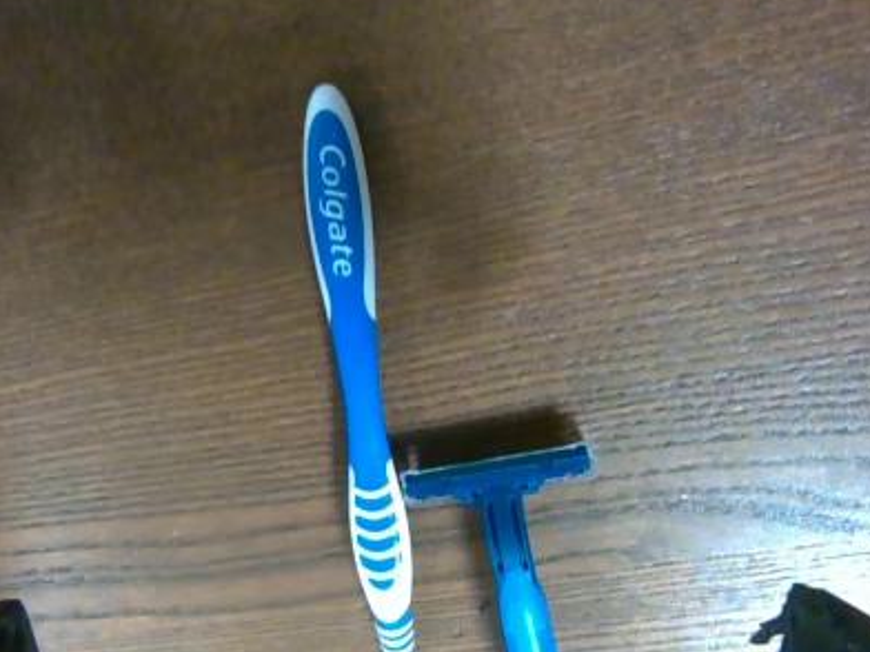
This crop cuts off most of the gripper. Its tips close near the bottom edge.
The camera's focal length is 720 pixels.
remaining gripper advance to the blue toothbrush located at 334,143? (in centimeters) Return JSON.
Answer:
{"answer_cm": 7.9}
To get the tool pointing straight at the blue toothbrush located at 334,143, which way do I go and by how much? (in centimeters) Return JSON. Use signs: + is left and up.
Answer:
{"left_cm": 1.0, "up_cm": 5.4}
